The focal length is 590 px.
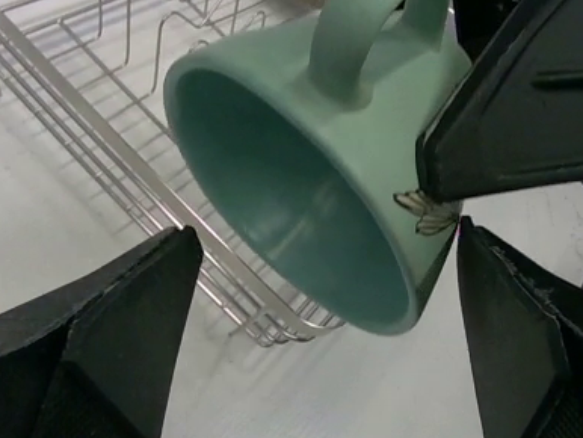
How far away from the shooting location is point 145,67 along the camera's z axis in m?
0.489

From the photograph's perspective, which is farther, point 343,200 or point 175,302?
point 343,200

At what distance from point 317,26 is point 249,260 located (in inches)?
13.54

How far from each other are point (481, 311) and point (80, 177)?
35.3 centimetres

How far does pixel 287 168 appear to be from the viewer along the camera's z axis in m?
0.179

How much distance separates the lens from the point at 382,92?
0.120 m

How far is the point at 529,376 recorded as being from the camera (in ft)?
0.325

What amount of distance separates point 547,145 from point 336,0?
61mm

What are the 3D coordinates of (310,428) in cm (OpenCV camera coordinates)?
(1.4, 14.0, 40.7)

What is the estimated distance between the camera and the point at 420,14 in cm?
12.7

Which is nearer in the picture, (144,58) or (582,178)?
(582,178)

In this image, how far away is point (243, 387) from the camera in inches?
15.83

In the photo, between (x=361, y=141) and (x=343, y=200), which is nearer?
(x=361, y=141)

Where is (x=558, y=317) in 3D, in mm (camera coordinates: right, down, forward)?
(43, 16, 92)

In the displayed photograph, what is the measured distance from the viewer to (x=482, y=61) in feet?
0.421

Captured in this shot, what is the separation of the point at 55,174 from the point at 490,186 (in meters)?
0.358

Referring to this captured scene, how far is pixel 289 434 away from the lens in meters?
0.400

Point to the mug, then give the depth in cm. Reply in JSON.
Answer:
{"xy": [313, 169], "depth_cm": 18.2}
